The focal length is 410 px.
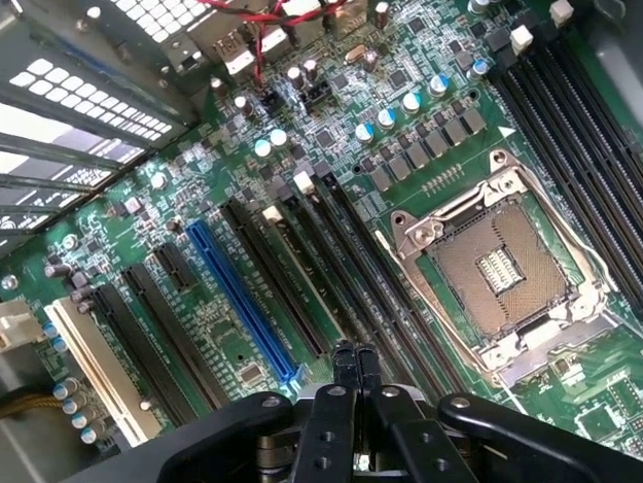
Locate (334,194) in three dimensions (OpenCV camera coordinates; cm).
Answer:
(0.6, -2.3, 19.6)

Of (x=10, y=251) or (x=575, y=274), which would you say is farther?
(x=10, y=251)

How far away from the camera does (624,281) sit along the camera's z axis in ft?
0.617

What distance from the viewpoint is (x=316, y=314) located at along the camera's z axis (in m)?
0.205

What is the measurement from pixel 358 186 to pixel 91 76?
0.120 meters

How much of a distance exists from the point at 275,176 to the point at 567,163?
0.142 meters

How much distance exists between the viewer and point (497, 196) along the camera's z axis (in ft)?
0.637

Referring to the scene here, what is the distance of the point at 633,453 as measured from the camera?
196 millimetres

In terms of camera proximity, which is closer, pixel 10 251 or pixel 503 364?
pixel 503 364

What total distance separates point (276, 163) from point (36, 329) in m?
0.155

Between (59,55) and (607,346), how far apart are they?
25.1 cm

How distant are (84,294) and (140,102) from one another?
0.350 ft

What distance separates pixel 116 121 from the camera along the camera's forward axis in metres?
0.159

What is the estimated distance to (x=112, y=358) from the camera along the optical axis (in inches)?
8.28

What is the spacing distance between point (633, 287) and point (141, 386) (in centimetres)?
25.1

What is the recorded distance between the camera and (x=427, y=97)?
0.196m

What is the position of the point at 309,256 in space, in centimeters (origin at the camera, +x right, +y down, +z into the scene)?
(-0.6, 0.8, 20.1)

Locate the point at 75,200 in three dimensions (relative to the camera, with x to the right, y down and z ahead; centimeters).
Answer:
(-12.6, -2.1, 20.6)

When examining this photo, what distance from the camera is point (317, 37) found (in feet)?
0.648

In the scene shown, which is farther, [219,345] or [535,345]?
[219,345]

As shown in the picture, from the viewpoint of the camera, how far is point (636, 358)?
7.63 inches
